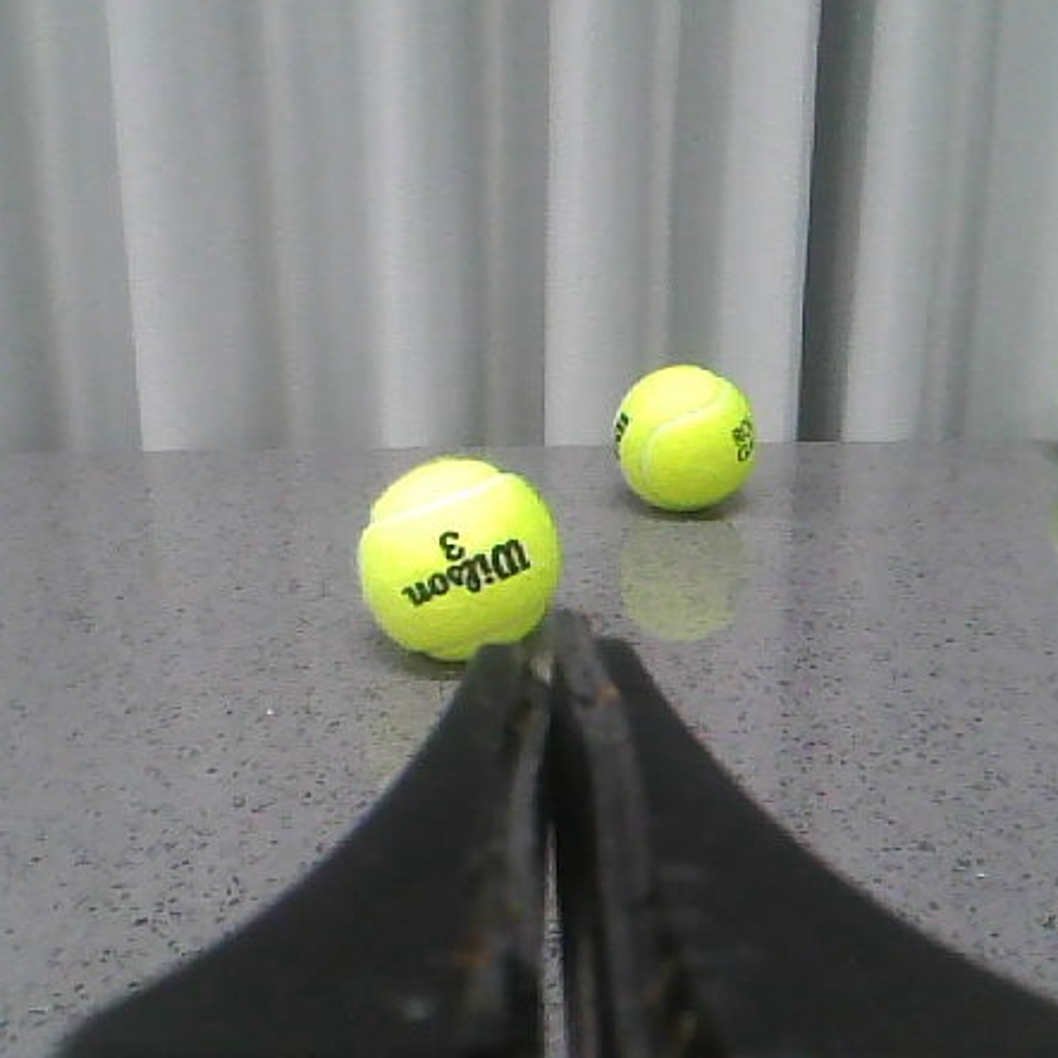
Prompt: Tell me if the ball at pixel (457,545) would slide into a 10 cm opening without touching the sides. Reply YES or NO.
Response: YES

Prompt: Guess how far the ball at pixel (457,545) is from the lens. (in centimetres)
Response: 37.1 cm

